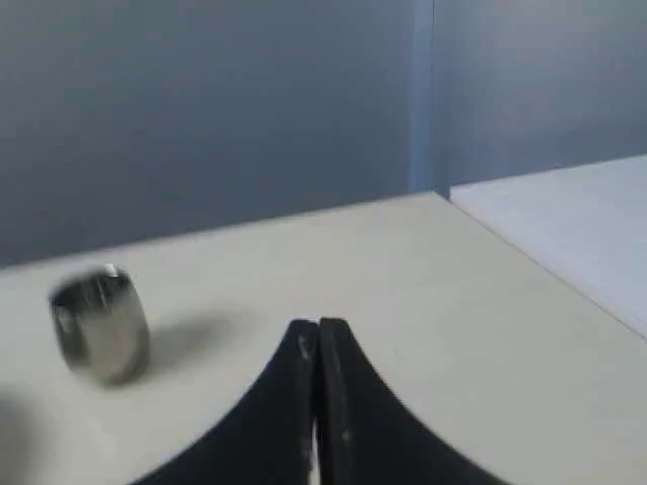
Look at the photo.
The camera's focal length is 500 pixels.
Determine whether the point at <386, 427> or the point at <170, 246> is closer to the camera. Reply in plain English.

The point at <386, 427> is closest.

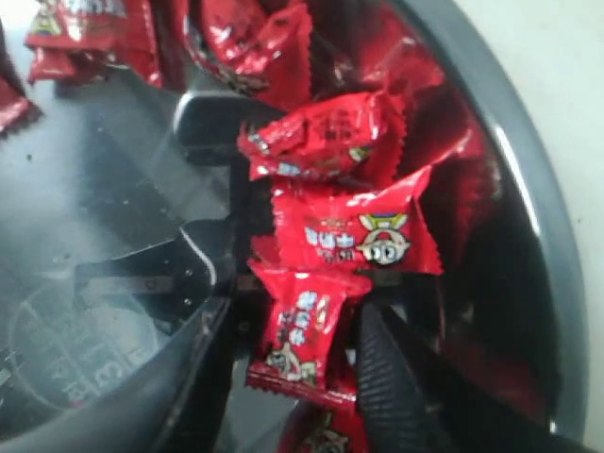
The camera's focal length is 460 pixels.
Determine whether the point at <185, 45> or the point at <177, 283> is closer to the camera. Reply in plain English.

The point at <185, 45> is closest.

